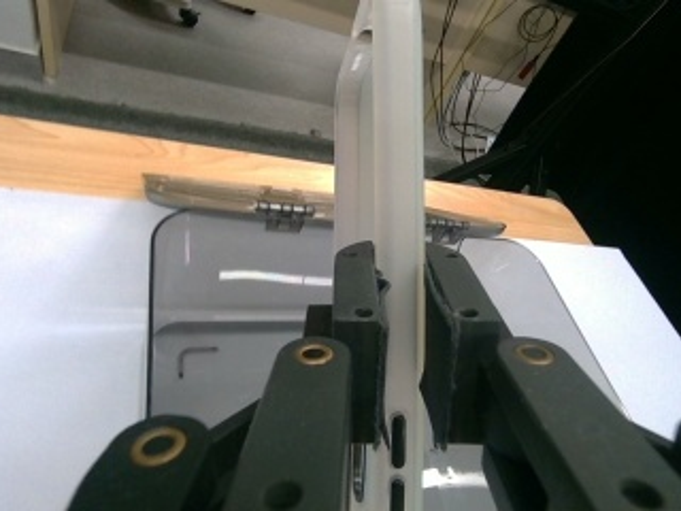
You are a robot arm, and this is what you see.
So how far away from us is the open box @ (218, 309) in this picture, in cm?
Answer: I'd say 29.9 cm.
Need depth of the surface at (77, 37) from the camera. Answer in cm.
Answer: Maybe 145.7 cm.
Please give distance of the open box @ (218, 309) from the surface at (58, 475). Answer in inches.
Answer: Just about 4.7 in.
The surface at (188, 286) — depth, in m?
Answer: Close to 0.303 m.
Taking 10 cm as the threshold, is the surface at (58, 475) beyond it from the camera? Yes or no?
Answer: yes
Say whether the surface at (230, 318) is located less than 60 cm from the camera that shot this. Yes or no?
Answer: yes
